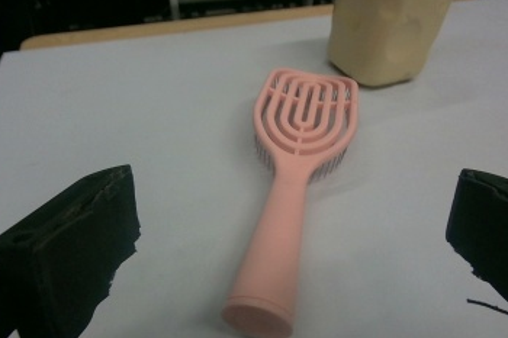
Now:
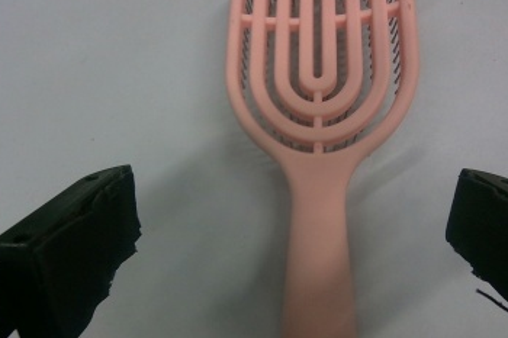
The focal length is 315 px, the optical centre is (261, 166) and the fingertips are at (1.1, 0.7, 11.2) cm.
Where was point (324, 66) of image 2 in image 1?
[307, 118]
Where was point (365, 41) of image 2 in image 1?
[331, 113]
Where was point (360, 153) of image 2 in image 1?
[320, 159]
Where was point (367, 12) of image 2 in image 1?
[334, 102]
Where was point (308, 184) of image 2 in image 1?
[287, 167]
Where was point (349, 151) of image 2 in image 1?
[314, 158]
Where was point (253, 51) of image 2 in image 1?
[271, 104]
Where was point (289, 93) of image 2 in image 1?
[287, 125]
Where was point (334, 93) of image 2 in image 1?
[311, 130]
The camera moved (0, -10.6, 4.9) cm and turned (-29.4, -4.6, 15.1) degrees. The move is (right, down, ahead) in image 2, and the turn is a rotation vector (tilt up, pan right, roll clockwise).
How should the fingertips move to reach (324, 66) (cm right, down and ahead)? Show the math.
Match in image 1: (307, 118)
Lens distortion: small
Corrected for the turn = (307, 118) rotated by (29.4, 4.6, -15.1) degrees = (306, -100)
Disparity in y = -100 - 66 = -166 px
Pixels from centre = -100 - 166 = -266 px
Depth = (focal length * move down - pixels from centre * move ahead) / disparity = (315 * (-10.6) - (-266) * 4.9) / (-166) = (-3339 - (-1303.4)) / (-166) = -2035.6 / (-166) = 12.3 cm
Right of the camera = (x - centre x) * depth / focal length = (324 - 261) * 12.3 / 315 = 2.5 cm
Down from the camera = (y - centre y) * depth / focal length = (66 - 166) * 12.3 / 315 = -3.9 cm
Offset = (right, down, depth) - fingertips = (2.5, -3.9, 12.3) - (1.1, 0.7, 11.2) = (1.4, -4.6, 1.1) cm
Between the fingers? no
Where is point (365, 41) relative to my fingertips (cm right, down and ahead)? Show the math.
Match in image 1: (331, 113)
Lens distortion: small
Corrected for the turn = (331, 113) rotated by (29.4, 4.6, -15.1) degrees = (335, -120)
Disparity in y = -120 - 41 = -161 px
Pixels from centre = -120 - 166 = -286 px
Depth = (focal length * move down - pixels from centre * move ahead) / disparity = (315 * (-10.6) - (-286) * 4.9) / (-161) = (-3339 - (-1401.4)) / (-161) = -1937.6 / (-161) = 12.0 cm
Right of the camera = (x - centre x) * depth / focal length = (365 - 261) * 12.0 / 315 = 4.0 cm
Down from the camera = (y - centre y) * depth / focal length = (41 - 166) * 12.0 / 315 = -4.8 cm
Offset = (right, down, depth) - fingertips = (4.0, -4.8, 12.0) - (1.1, 0.7, 11.2) = (2.9, -5.5, 0.8) cm
Between the fingers? no
